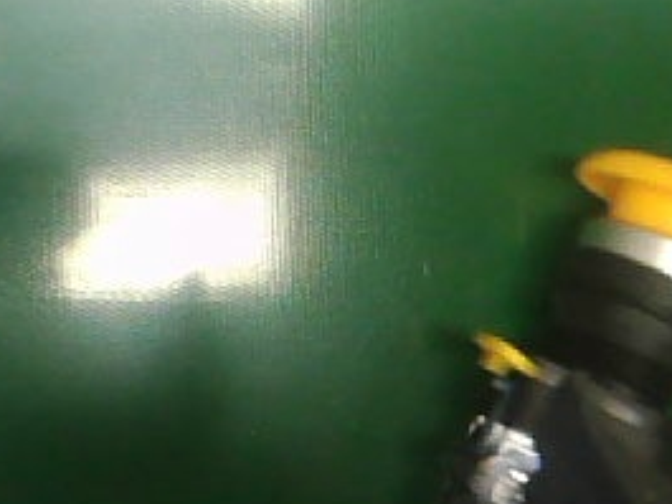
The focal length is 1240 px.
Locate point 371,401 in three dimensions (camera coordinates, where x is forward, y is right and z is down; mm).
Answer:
(235, 7, 28)

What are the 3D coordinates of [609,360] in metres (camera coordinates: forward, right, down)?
(0.229, 0.049, 0.019)

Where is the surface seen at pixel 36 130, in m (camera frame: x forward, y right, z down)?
(0.217, -0.053, -0.022)

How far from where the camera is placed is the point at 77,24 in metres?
0.22

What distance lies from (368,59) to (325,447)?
0.239 feet

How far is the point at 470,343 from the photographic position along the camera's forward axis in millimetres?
240

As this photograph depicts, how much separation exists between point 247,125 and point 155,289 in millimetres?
35

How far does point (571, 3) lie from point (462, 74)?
25mm

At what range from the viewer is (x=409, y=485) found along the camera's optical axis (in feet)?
0.78

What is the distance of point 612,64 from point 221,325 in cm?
9.0

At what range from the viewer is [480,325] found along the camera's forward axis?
24.0cm

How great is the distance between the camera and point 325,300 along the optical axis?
0.762 feet

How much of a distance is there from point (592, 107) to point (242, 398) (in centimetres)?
8.7

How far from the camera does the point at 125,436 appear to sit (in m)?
0.22

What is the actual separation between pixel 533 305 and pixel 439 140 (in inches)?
1.44

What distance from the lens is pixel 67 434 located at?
22.0cm

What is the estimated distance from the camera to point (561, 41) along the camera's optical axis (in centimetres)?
24.2

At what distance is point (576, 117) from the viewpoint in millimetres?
244
